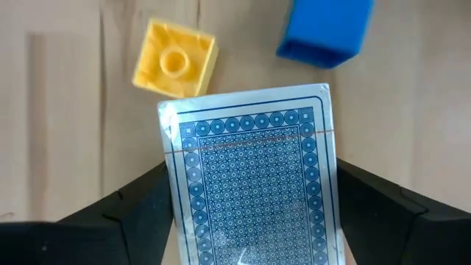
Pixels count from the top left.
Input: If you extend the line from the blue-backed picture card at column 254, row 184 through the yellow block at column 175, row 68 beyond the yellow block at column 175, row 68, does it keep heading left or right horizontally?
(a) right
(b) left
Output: b
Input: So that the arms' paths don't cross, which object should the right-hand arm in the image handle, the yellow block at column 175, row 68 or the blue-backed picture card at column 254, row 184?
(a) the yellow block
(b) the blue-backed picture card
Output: b
